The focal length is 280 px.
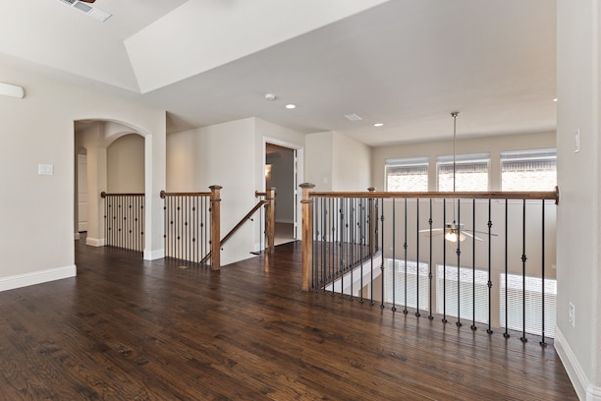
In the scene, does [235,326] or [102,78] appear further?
[102,78]

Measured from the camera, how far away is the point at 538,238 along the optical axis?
5.91 metres

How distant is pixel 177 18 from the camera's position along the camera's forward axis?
9.32 ft

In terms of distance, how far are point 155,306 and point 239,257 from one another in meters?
2.59

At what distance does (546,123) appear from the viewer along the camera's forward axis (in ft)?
17.1

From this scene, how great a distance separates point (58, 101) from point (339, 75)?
3506 millimetres

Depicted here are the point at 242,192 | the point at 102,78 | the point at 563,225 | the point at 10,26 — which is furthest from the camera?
the point at 242,192

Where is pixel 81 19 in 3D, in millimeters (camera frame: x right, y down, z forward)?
(-2288, -1893, 2937)

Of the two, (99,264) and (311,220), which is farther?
(99,264)

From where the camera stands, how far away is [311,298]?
2.86 m

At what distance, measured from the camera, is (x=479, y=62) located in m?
2.87

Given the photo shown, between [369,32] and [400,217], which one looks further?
[400,217]

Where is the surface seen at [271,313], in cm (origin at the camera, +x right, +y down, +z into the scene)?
(-26, 101, 250)

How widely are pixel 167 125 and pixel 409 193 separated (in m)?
5.12

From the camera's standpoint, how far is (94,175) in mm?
5840

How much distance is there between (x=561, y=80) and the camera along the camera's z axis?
1.80 meters

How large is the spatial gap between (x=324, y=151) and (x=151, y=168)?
11.2 ft

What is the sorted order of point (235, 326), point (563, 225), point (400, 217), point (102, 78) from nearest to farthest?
1. point (563, 225)
2. point (235, 326)
3. point (102, 78)
4. point (400, 217)

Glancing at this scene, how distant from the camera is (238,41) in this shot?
2714 mm

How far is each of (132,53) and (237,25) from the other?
1.76m

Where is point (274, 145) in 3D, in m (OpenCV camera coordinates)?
(-0.55, -1.16, 5.92)

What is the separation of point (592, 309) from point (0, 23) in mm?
5008

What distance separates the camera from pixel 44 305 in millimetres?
2722
